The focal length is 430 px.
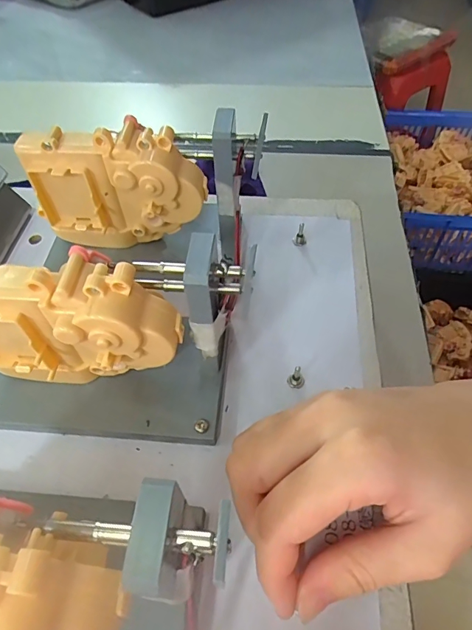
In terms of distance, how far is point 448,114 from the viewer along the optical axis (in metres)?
1.19

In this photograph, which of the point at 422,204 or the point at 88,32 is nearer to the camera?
the point at 88,32

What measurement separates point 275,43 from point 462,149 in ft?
2.41

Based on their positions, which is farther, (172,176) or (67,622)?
(172,176)

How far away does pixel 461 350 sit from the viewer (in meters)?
1.03

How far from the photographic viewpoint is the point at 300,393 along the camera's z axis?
0.738 ft

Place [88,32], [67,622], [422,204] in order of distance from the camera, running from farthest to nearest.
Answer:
[422,204]
[88,32]
[67,622]

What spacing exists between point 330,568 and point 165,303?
0.396 ft

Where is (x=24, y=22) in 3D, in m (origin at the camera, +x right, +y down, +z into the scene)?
(-0.356, -0.493, 0.723)

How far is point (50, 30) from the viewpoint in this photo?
0.70 metres

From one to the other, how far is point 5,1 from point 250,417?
37.46 inches

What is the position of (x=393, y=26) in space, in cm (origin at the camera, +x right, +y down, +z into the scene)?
(51.4, -94.1, 140.1)

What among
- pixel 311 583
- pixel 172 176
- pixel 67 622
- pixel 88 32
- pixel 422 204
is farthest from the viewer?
pixel 422 204

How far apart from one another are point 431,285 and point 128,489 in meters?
1.04

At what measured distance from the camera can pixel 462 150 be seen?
1.18m

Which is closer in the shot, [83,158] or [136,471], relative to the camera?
[136,471]

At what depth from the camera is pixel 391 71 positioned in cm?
125.2

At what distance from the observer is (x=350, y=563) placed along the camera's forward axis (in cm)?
15.8

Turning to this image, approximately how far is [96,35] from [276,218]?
1.935 ft

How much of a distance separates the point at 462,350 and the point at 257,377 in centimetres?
95.7

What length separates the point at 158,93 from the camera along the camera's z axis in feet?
1.85

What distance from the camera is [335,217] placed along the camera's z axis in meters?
0.30

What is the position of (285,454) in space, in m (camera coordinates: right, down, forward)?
(0.019, 0.052, 0.160)
